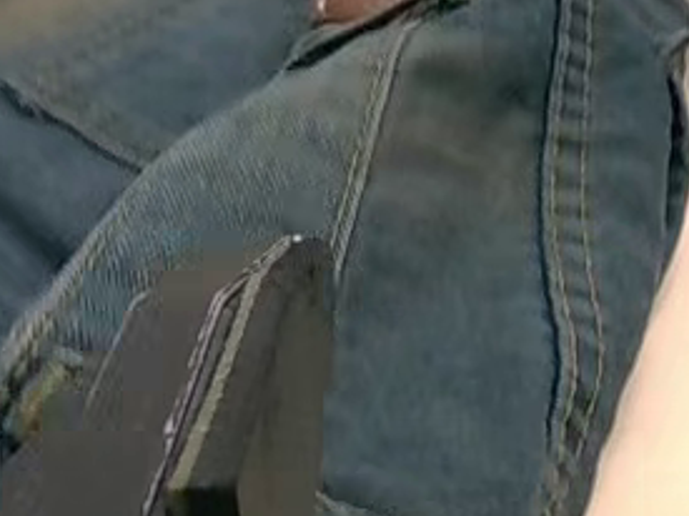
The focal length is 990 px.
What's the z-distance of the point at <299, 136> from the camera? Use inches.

around 8.2 inches

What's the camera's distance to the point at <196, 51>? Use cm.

around 26.3 centimeters

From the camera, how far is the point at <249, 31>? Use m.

around 0.273 meters

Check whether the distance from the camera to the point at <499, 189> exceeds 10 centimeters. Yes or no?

yes

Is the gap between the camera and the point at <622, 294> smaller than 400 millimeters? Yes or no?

yes

